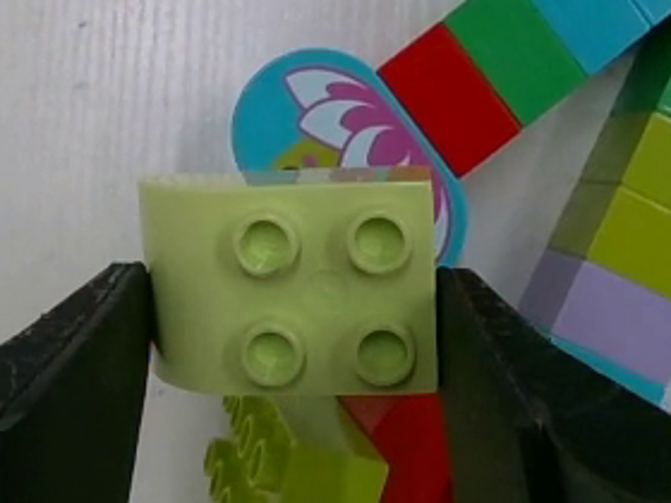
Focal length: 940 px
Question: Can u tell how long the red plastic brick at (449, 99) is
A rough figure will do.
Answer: 0.03m.

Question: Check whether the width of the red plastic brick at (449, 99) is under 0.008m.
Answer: Nope.

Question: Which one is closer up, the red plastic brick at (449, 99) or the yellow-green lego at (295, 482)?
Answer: The yellow-green lego.

